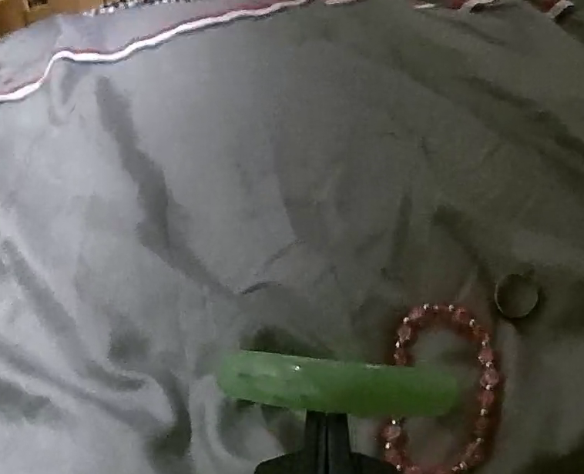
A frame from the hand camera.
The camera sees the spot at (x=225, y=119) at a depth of 0.277 meters.
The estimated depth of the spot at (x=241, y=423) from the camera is 0.153 meters.
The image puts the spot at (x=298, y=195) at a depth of 0.224 meters.
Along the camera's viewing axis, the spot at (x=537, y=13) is 0.338 meters out.
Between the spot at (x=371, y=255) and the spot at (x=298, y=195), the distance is 0.048 meters.
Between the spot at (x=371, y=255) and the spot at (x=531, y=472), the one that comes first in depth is the spot at (x=531, y=472).
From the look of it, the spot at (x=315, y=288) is 0.188 meters from the camera.
